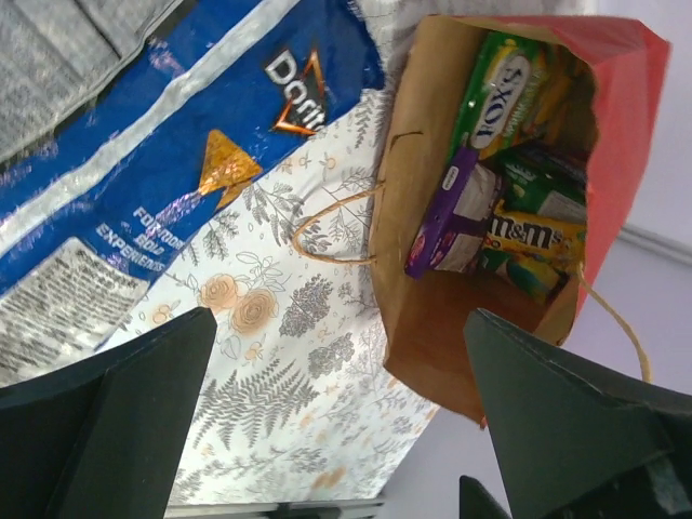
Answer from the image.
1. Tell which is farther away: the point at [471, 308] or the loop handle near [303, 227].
the point at [471, 308]
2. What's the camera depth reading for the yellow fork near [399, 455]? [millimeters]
yellow fork not found
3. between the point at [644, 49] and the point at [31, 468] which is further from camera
the point at [644, 49]
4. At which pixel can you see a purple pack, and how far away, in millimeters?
[448, 216], 416 millimetres
